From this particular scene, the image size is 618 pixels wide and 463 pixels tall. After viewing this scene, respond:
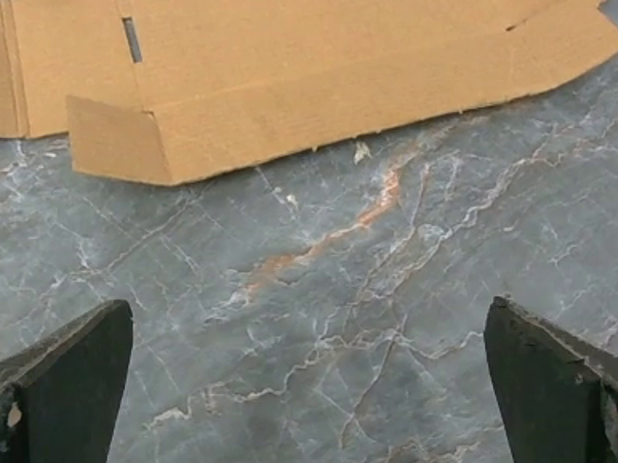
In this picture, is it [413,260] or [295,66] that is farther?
[295,66]

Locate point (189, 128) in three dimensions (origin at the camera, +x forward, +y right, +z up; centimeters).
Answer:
(26.9, -5.1, 4.4)

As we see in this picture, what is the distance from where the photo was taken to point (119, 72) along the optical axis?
0.287m

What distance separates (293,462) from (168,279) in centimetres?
8.3

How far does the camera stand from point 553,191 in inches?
10.45

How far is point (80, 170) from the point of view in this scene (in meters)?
0.230

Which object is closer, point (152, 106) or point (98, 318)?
point (98, 318)

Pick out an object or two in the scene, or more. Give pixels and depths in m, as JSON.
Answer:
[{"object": "paper box", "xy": [287, 32], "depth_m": 0.302}]

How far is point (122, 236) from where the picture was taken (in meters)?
0.251

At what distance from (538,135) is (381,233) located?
89mm

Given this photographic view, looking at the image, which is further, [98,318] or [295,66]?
[295,66]

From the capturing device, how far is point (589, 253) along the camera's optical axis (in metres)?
0.252

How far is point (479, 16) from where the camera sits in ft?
1.020

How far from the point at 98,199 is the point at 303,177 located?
0.279 feet

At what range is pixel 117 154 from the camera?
9.63 inches

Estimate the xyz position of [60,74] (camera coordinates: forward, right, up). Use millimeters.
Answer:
(286, -113, 71)

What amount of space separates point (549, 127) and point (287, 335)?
6.02 inches

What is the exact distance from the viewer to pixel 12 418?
0.092m
